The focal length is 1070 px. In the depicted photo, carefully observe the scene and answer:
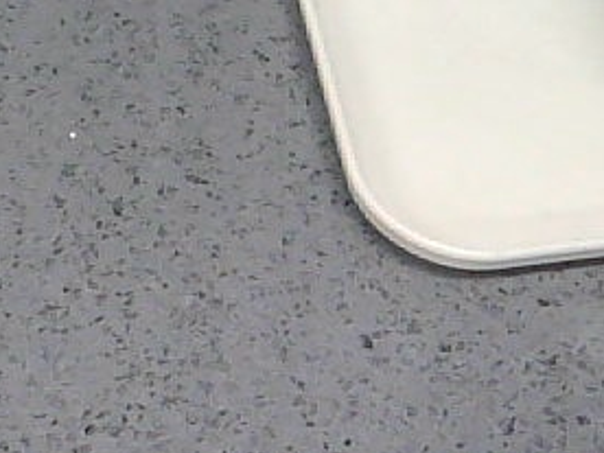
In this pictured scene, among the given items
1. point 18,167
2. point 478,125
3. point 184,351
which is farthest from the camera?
point 478,125

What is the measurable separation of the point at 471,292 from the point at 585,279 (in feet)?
0.105

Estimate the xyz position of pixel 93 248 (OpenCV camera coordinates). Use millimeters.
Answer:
(-54, 6, 277)

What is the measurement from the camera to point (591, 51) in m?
0.334

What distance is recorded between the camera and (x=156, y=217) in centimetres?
28.4

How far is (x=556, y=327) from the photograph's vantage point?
281 millimetres

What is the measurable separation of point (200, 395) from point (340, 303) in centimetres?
4.5

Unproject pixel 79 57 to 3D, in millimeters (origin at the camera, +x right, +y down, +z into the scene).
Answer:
(-64, -48, 311)

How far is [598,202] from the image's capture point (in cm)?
30.3

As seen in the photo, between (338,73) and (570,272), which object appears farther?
(338,73)

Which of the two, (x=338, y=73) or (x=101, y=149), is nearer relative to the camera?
(x=101, y=149)

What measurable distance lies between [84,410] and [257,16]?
13.6 cm

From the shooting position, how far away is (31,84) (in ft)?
0.995

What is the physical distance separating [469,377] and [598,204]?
68 millimetres

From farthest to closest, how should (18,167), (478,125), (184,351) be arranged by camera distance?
(478,125)
(18,167)
(184,351)

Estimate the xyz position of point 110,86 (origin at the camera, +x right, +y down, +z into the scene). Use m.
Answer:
(-0.054, -0.040, 0.306)

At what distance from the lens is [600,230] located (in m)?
0.298

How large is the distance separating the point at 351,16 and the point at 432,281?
0.304ft

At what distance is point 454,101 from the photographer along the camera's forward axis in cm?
31.7

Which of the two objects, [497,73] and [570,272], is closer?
[570,272]

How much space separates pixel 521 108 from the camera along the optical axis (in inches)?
12.54

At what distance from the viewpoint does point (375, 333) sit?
27.3cm

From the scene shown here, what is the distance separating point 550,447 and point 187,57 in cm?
15.0
